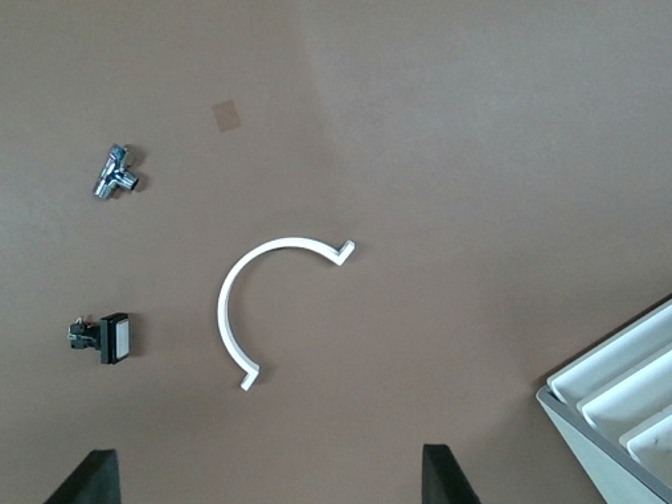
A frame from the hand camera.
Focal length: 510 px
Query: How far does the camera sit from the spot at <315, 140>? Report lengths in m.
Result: 0.549 meters.
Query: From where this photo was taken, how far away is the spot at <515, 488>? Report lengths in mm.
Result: 602 millimeters.
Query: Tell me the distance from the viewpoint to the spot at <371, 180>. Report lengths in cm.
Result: 55.7 centimeters.
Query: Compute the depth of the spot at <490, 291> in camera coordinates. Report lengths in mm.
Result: 578 millimeters.
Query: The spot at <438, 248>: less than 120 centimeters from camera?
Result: Yes.
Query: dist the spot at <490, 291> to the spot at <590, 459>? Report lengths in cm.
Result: 19.8 centimeters.
